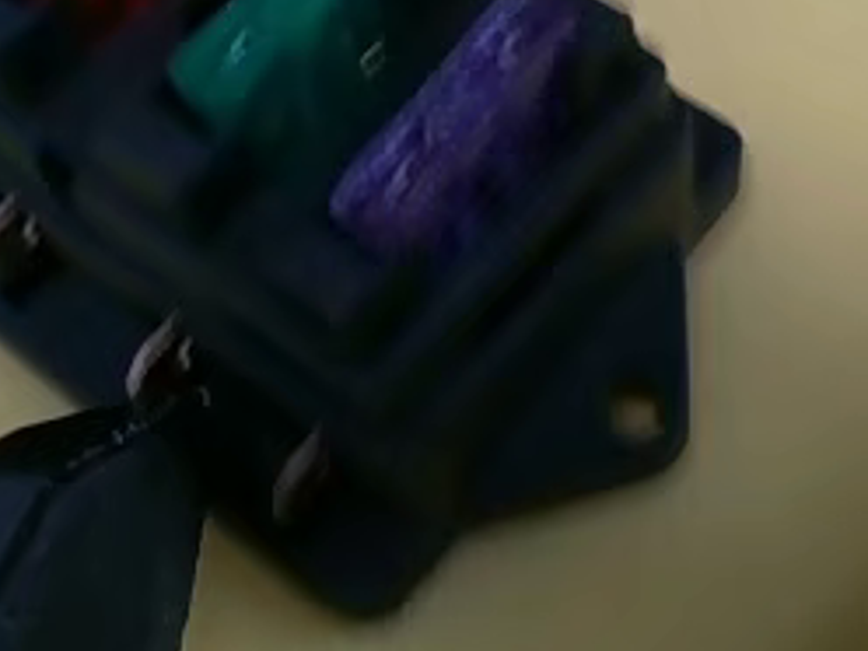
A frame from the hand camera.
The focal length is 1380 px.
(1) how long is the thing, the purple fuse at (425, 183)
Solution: About 2.2 cm
